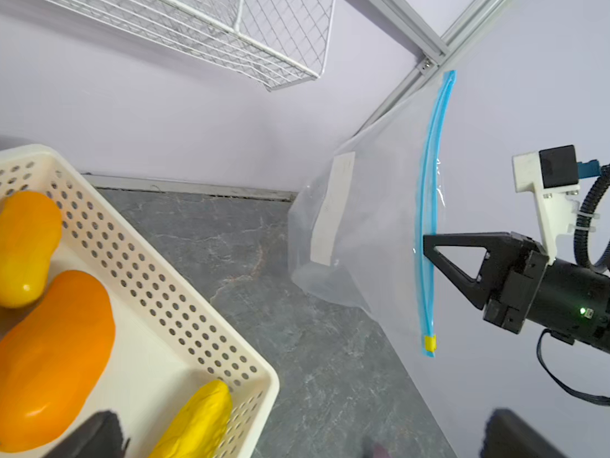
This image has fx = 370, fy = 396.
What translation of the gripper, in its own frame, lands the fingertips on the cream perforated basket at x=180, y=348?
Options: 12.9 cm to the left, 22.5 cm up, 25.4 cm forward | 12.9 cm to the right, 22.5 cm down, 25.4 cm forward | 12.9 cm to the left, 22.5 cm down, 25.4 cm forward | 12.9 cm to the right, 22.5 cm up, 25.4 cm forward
12.9 cm to the left, 22.5 cm down, 25.4 cm forward
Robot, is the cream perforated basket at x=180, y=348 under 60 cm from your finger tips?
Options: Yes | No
Yes
